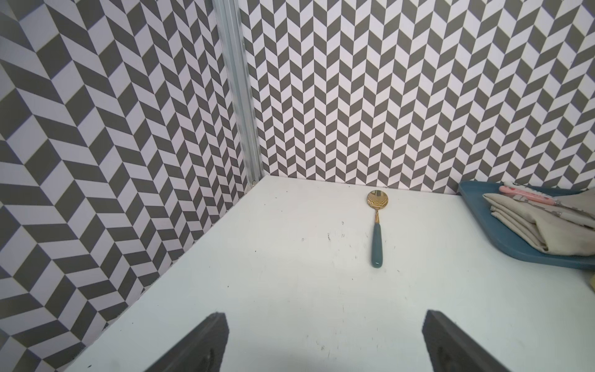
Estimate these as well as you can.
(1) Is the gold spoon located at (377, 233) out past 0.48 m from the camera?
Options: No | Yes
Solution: No
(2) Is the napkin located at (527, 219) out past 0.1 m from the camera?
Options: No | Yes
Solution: Yes
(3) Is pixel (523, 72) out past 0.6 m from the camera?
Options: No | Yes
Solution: No
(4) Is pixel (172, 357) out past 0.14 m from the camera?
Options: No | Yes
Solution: No
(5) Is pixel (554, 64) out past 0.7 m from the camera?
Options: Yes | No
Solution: No
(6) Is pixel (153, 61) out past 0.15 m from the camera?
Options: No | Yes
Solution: Yes
